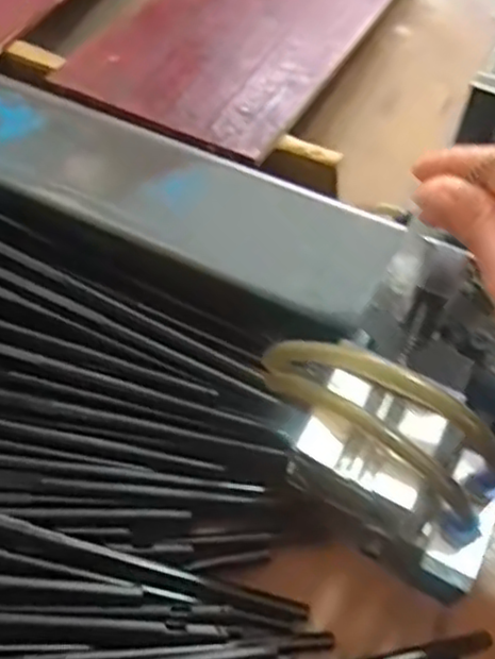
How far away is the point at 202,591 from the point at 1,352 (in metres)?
0.180

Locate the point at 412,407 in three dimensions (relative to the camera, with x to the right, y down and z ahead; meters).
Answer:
(0.067, 0.031, 0.303)

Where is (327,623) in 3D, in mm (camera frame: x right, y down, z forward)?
(43, 159, 417)

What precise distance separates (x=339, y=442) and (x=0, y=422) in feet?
0.731

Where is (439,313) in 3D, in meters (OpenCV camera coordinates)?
(0.098, -0.009, 0.379)

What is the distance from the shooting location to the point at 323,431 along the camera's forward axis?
0.296 metres

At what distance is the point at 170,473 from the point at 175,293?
0.377ft

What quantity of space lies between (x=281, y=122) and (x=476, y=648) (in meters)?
0.333

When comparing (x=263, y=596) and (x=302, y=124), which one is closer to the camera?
(x=263, y=596)

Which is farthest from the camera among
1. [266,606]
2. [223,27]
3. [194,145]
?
[223,27]

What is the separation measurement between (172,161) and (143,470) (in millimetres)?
188

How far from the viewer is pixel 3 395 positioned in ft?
1.421

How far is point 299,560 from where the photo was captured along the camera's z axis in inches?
16.75

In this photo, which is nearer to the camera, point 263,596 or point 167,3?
point 263,596

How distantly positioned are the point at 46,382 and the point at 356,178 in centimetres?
27.2

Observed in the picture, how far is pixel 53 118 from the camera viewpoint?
18.96 inches

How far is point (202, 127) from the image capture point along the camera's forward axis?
1.571 ft

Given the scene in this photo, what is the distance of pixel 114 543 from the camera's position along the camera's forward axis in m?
0.414

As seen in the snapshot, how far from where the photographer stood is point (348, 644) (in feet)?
1.359

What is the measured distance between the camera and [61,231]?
18.51 inches

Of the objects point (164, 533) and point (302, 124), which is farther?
point (302, 124)

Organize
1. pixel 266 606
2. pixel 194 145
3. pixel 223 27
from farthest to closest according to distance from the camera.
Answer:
pixel 223 27 > pixel 194 145 > pixel 266 606

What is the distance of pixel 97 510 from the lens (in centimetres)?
42.0
